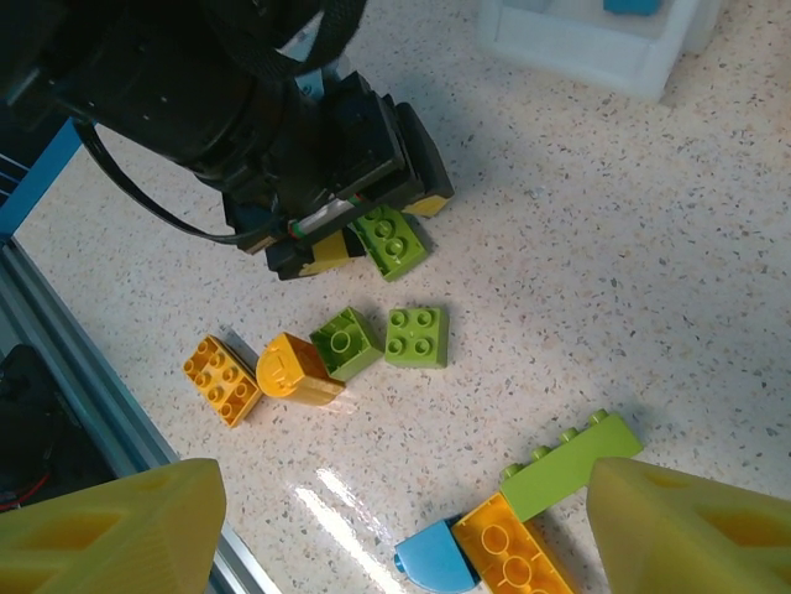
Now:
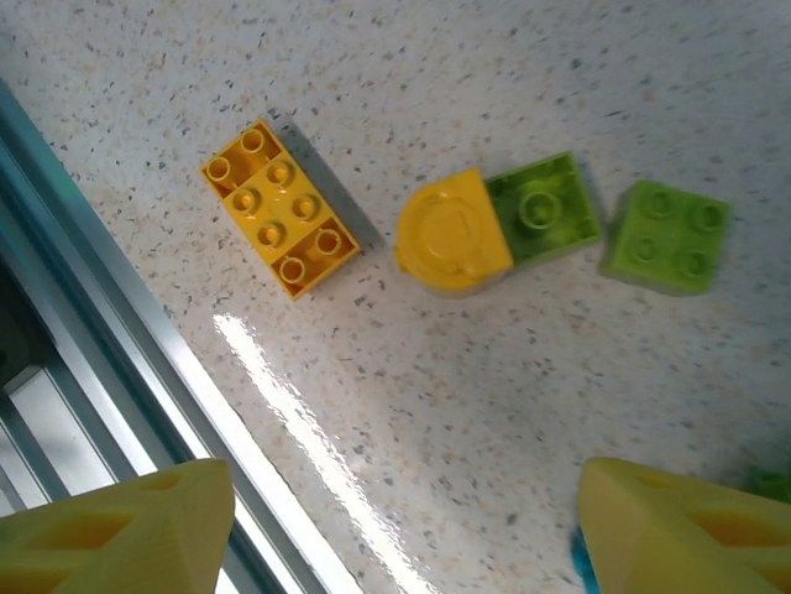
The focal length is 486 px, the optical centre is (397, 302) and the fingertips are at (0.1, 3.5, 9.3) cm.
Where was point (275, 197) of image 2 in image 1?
[215, 373]
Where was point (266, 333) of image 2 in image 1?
[229, 453]
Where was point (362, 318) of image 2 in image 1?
[277, 430]
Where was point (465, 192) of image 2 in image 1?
[279, 345]
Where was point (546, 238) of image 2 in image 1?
[348, 355]
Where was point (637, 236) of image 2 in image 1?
[389, 341]
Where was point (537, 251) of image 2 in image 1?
[340, 364]
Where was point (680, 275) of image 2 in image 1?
[419, 355]
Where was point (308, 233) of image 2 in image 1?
[233, 388]
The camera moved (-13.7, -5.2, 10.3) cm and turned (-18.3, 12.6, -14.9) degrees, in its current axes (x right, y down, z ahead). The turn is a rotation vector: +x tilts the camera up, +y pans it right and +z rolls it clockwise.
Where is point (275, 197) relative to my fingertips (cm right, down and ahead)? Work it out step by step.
Same point in image 1: (215, 373)
Lens distortion: small
Without the rotation = (215, 373) rotated by (18.3, -12.6, 14.9) degrees = (82, 144)
Shift in x = 82 - 275 = -193 px
Pixels from centre = 82 - 397 = -315 px
Depth = (focal length · move right - pixels from centre · move ahead) / shift = (486 · (-13.7) - (-315) · 10.3) / (-193) = (-6658.2 - (-3244.5)) / (-193) = -3413.7 / (-193) = 17.7 cm
Right of the camera = (x - centre x) · depth / focal length = (275 - 397) · 17.7 / 486 = -4.4 cm
Down from the camera = (y - centre y) · depth / focal length = (197 - 302) · 17.7 / 486 = -3.8 cm
From the fingertips = (right, down, depth) - fingertips = (-4.4, -3.8, 17.7) - (0.1, 3.5, 9.3) = (-4.5, -7.3, 8.4) cm
Between the fingers? no
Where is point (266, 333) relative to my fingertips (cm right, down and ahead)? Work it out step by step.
Same point in image 1: (229, 453)
Lens distortion: small
Without the rotation = (229, 453) rotated by (18.3, -12.6, 14.9) degrees = (89, 236)
Shift in x = 89 - 266 = -177 px
Pixels from centre = 89 - 397 = -308 px
Depth = (focal length · move right - pixels from centre · move ahead) / shift = (486 · (-13.7) - (-308) · 10.3) / (-177) = (-6658.2 - (-3172.4)) / (-177) = -3485.8 / (-177) = 19.7 cm
Right of the camera = (x - centre x) · depth / focal length = (266 - 397) · 19.7 / 486 = -5.3 cm
Down from the camera = (y - centre y) · depth / focal length = (333 - 302) · 19.7 / 486 = 1.3 cm
From the fingertips = (right, down, depth) - fingertips = (-5.3, 1.3, 19.7) - (0.1, 3.5, 9.3) = (-5.4, -2.2, 10.4) cm
Between the fingers? no
